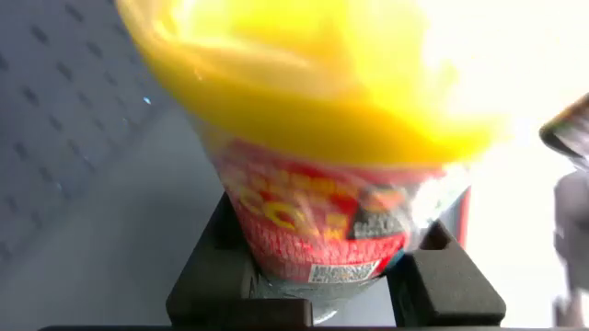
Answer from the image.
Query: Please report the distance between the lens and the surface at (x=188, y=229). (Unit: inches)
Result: about 8.9 inches
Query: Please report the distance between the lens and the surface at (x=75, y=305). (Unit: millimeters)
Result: about 194 millimeters
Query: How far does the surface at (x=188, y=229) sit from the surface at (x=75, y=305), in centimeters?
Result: about 8.2 centimeters
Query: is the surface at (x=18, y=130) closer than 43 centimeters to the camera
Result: yep
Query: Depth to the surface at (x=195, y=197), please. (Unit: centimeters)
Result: about 24.1 centimeters
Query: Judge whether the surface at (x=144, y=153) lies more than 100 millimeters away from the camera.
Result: yep
